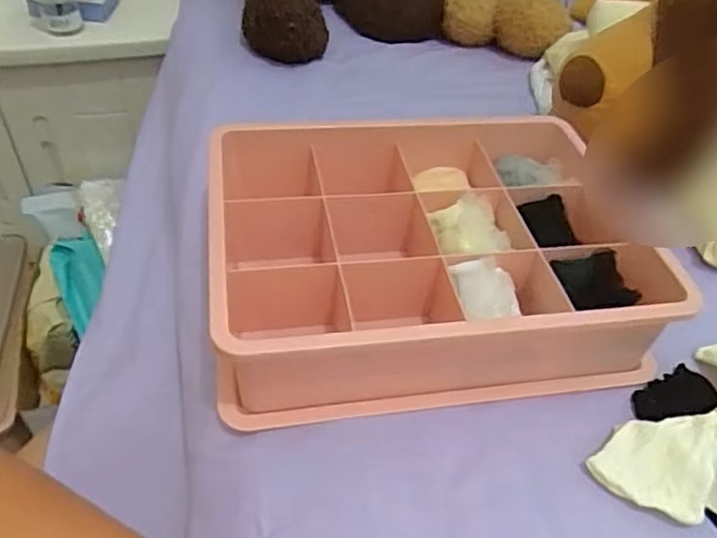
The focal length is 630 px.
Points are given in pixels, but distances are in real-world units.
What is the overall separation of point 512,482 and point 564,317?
99 millimetres

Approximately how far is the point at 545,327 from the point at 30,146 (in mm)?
781

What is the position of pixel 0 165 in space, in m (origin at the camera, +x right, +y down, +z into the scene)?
(-0.498, -0.145, 0.884)

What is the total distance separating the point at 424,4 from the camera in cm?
73.4

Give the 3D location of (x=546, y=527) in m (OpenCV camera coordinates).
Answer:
(0.104, 0.142, 0.355)

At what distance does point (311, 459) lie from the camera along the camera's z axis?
37.0 centimetres

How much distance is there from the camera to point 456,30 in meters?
0.75

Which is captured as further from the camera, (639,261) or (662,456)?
(639,261)

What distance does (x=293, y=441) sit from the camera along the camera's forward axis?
1.241ft

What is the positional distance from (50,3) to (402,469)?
2.312 feet

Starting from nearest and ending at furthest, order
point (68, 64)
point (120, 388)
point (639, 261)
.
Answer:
point (639, 261)
point (120, 388)
point (68, 64)

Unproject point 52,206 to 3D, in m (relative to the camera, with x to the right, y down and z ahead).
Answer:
(-0.418, -0.087, 0.870)

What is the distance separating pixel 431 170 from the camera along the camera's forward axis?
21.19 inches

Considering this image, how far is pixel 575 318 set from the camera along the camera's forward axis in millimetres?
366

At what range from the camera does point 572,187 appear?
0.50m

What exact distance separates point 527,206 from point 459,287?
11.0cm

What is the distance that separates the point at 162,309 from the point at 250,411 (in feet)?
0.56

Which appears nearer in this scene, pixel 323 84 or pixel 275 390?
pixel 275 390

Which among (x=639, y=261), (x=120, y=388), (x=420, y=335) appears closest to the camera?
(x=420, y=335)

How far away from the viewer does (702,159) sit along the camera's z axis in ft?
1.74

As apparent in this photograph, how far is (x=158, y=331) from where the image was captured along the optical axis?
511 mm

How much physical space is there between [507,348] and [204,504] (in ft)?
0.65
